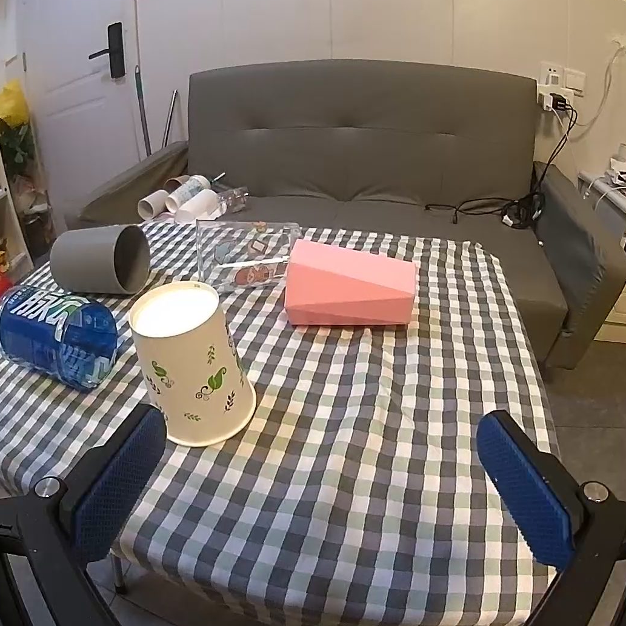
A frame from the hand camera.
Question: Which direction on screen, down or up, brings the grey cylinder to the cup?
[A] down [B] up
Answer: [A]

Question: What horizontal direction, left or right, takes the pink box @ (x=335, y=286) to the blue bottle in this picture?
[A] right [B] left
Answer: [B]

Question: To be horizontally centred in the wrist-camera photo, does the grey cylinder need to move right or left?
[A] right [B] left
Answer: [A]

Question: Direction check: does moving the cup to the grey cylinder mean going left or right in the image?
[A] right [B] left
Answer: [B]

